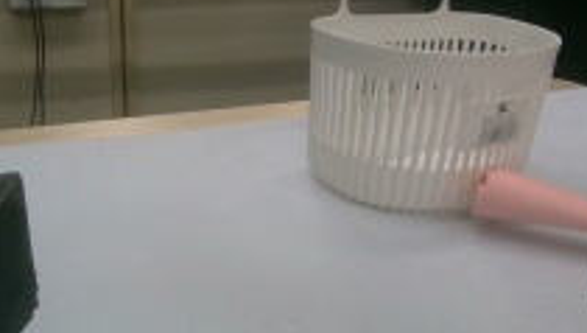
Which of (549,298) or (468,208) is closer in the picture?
(549,298)

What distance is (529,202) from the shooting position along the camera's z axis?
33.9cm

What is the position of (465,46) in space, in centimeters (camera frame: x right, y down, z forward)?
(12.4, -8.8, 44.8)

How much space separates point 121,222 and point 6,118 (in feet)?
4.087

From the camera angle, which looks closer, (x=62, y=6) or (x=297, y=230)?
(x=297, y=230)

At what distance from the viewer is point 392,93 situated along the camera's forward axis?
1.117 ft

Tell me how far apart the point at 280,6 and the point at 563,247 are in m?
1.421

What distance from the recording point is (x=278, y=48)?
1.721 meters

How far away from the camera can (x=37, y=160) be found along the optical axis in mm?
399

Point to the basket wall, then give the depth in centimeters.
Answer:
(431,121), 34.3 centimeters

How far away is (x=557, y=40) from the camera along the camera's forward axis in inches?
15.12

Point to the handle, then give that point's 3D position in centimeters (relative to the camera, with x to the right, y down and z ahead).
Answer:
(540, 202), at (13.4, 2.0, 33.8)

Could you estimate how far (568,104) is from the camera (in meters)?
0.599

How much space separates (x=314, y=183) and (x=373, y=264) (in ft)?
0.311

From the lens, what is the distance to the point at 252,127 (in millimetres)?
480

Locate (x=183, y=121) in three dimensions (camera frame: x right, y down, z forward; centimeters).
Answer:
(-10.3, -4.1, 55.5)

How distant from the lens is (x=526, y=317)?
0.942 ft

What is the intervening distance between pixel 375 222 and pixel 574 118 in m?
0.302

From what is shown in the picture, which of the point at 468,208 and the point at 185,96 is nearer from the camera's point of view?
the point at 468,208
